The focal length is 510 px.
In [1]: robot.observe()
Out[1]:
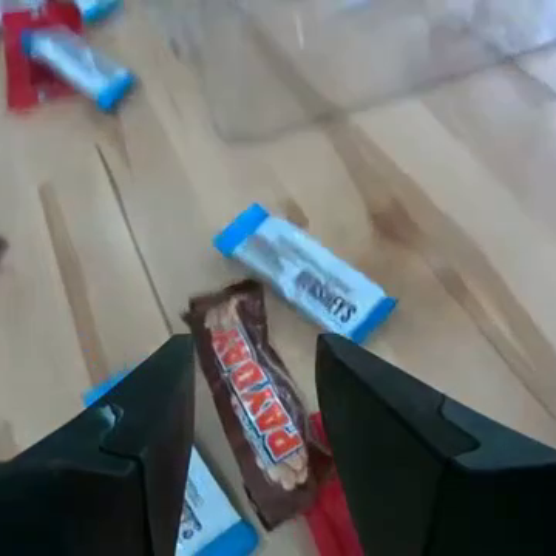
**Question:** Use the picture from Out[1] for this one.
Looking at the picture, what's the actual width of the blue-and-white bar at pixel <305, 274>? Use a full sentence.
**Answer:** The true width of the blue-and-white bar at pixel <305, 274> is 3.0cm.

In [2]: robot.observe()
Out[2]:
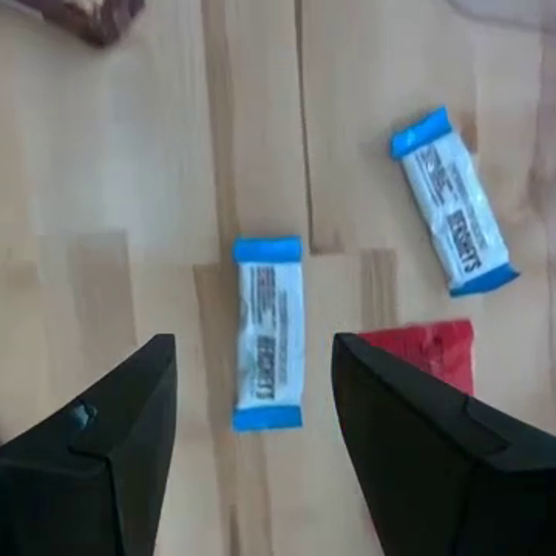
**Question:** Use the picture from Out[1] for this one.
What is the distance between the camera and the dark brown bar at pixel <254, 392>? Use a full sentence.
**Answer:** The dark brown bar at pixel <254, 392> sits 21.0cm from the camera.

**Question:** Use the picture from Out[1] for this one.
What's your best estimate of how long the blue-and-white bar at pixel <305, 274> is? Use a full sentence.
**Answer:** The object referred to as the blue-and-white bar at pixel <305, 274> is roughly 8.6cm long.

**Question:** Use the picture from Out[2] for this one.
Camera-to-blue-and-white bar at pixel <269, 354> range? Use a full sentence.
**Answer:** The distance from the camera to the blue-and-white bar at pixel <269, 354> is 23.8cm.

